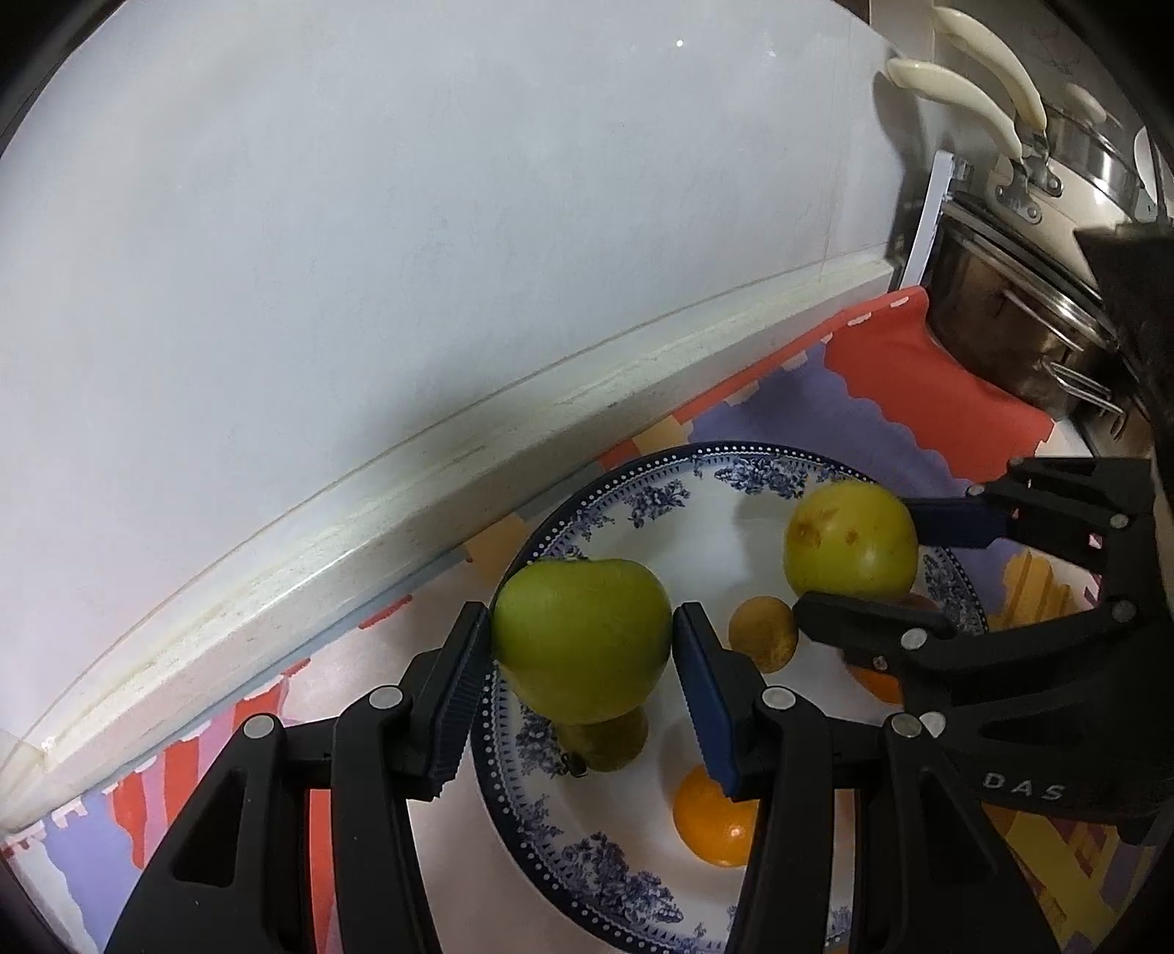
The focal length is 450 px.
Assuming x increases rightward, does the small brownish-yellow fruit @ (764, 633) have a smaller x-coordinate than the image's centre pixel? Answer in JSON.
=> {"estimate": "no"}
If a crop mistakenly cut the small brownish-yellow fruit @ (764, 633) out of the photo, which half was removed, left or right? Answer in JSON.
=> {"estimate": "right"}
